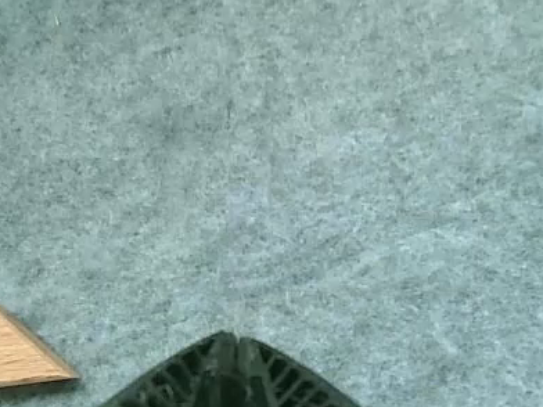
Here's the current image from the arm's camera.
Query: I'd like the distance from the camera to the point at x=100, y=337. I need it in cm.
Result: 18.5 centimetres
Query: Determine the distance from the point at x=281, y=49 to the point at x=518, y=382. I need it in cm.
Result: 12.3 centimetres
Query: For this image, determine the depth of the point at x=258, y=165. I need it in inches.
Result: 7.6 inches
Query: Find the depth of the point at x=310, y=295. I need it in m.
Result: 0.180 metres
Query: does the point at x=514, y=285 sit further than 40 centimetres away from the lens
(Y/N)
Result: N
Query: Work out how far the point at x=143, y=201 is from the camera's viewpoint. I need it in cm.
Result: 19.6 centimetres
